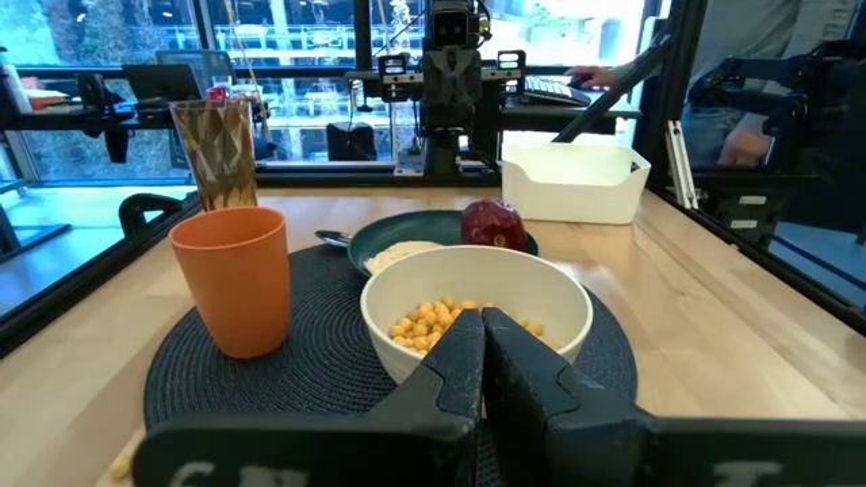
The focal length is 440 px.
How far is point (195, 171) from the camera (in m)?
0.54
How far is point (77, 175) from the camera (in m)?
3.42
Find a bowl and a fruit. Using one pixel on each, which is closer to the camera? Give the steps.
Bowl: pixel (485, 275), depth ~ 35.8 cm
Fruit: pixel (491, 223), depth ~ 42.4 cm
Depths: 35.8 < 42.4
Closer to the camera: bowl
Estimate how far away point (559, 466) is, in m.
0.06
